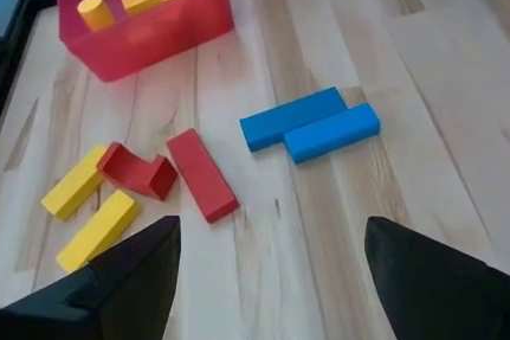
quick one: does the yellow oblong block at x=99, y=233 move right or left to get to the red block at x=207, y=186? -> Right
Which horizontal direction does the red block at x=207, y=186 take toward the long blue oblong block at x=323, y=136 in this image, right or left? -> Right
With the yellow oblong block at x=99, y=233 as the fixed target, is the long blue oblong block at x=323, y=136 moved down or up in the image? -> Down
Hey, quick question: would the long blue oblong block at x=323, y=136 be narrow enough for the gripper if the fingers open to 0.01 m? -> No
From this view, does the red block at x=207, y=186 appear narrower than 0.048 m? -> Yes
